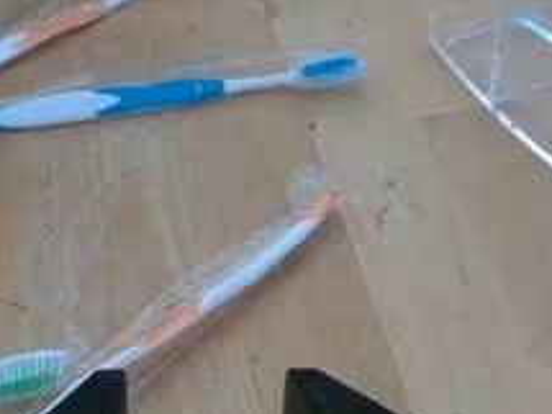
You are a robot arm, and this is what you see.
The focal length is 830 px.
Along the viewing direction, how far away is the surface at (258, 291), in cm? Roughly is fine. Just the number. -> 31
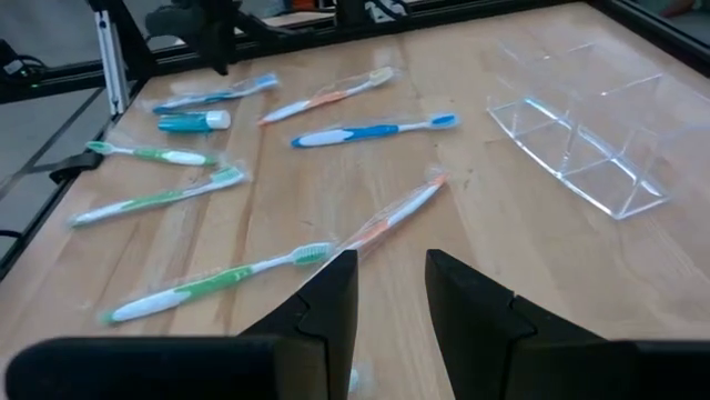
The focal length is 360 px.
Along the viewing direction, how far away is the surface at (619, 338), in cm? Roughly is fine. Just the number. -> 22
